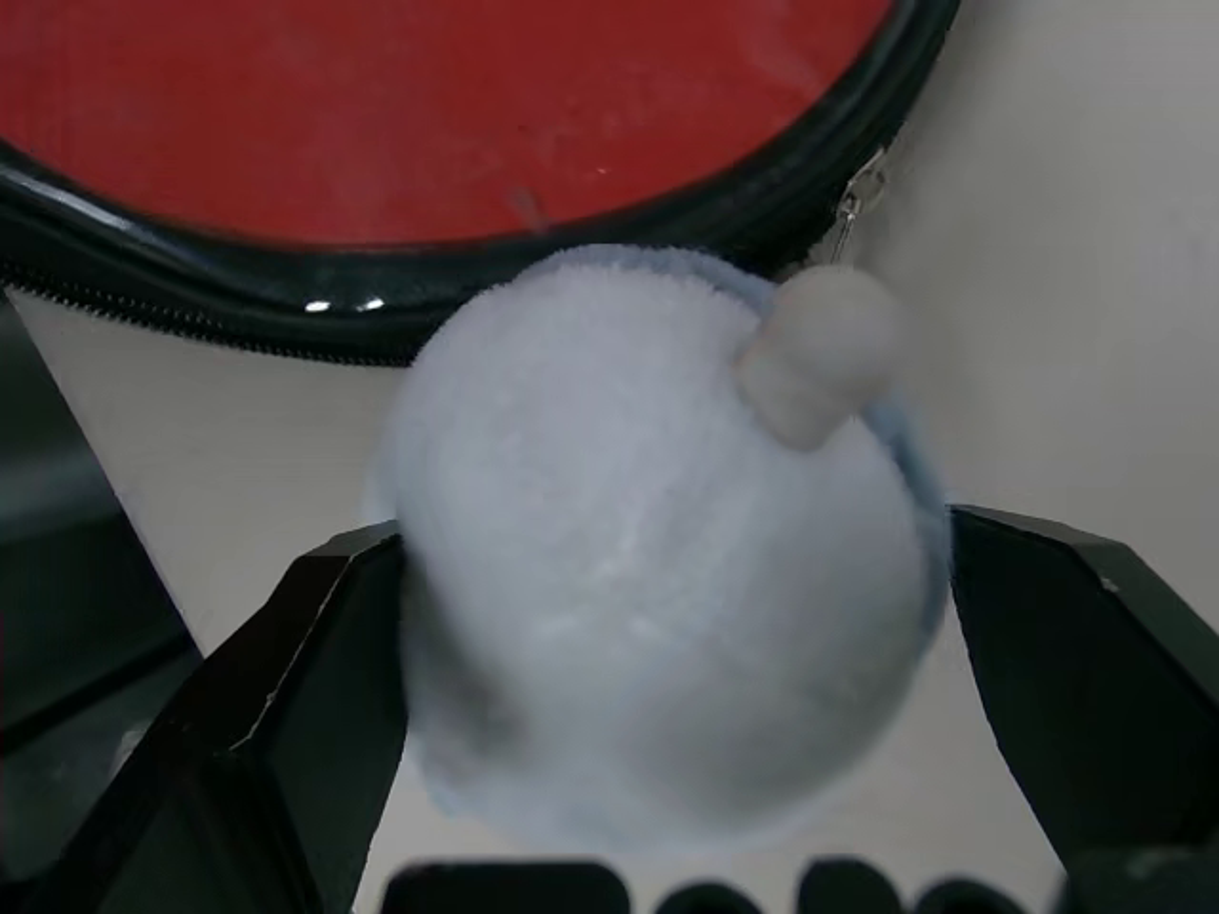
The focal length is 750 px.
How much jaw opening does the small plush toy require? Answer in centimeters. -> 6.6
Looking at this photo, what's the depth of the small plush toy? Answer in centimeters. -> 7.2
